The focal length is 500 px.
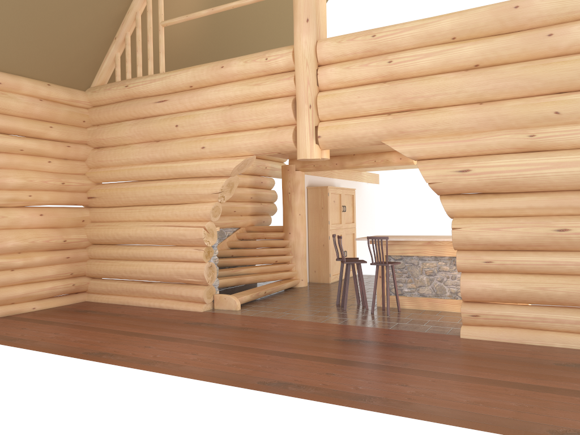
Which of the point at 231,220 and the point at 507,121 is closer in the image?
the point at 507,121

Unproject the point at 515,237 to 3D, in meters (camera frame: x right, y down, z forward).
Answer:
(2.92, 0.26, 6.51)

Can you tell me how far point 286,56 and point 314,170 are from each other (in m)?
3.93

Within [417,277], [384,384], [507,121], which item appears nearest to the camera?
[384,384]

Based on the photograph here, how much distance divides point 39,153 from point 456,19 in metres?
7.68

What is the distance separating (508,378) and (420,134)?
11.5 ft

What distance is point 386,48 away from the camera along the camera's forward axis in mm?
7448

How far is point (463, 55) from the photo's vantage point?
689 cm

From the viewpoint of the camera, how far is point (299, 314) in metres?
8.61

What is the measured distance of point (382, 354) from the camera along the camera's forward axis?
607 cm

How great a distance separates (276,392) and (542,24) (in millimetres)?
5638

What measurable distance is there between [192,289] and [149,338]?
2.16 meters

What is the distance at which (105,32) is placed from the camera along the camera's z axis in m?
10.00

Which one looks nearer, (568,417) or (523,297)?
(568,417)

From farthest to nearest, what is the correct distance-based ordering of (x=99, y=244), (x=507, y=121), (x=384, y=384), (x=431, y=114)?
(x=99, y=244) → (x=431, y=114) → (x=507, y=121) → (x=384, y=384)

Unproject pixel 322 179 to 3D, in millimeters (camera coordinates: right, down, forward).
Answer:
(876, -1013, 13512)

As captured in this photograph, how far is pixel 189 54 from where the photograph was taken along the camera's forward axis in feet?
39.4

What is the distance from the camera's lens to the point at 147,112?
979 centimetres

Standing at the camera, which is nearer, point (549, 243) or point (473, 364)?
point (473, 364)

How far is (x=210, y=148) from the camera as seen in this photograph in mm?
8939

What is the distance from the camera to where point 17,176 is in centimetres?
919

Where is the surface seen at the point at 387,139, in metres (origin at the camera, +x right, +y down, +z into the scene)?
(1.45, -1.15, 7.44)

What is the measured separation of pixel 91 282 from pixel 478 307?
25.2 ft
